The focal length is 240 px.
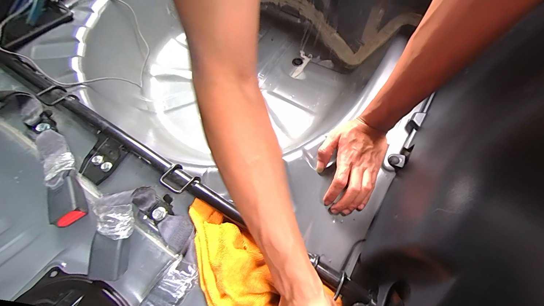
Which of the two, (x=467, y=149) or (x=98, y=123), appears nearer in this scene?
(x=467, y=149)

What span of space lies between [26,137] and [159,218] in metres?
0.337

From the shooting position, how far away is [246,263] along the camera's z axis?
35.0 centimetres

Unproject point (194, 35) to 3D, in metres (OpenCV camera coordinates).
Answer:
(-0.064, -0.097, 0.197)

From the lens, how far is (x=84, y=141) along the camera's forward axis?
476mm

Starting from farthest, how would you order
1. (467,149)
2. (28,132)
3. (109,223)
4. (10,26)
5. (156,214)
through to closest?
1. (10,26)
2. (28,132)
3. (156,214)
4. (109,223)
5. (467,149)

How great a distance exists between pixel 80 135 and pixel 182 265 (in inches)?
13.48

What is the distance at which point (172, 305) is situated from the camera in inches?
13.76

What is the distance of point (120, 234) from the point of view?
363 mm

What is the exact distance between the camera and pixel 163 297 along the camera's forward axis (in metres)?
0.348

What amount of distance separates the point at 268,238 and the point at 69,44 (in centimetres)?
68.4

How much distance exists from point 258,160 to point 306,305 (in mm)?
188

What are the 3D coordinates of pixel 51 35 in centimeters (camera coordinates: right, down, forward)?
(-52.3, -27.9, 56.4)

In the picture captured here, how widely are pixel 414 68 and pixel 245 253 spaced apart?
341mm

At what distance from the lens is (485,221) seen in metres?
0.227

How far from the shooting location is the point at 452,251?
0.232m

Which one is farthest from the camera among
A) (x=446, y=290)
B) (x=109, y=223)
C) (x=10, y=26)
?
(x=10, y=26)

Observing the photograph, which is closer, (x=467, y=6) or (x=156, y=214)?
(x=467, y=6)

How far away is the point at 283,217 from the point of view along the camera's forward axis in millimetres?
267

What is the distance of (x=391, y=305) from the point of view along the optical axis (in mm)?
301

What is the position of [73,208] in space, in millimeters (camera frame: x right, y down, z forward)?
(-332, 93, 398)

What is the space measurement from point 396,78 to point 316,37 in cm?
55.0

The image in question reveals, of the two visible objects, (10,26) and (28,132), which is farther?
(10,26)
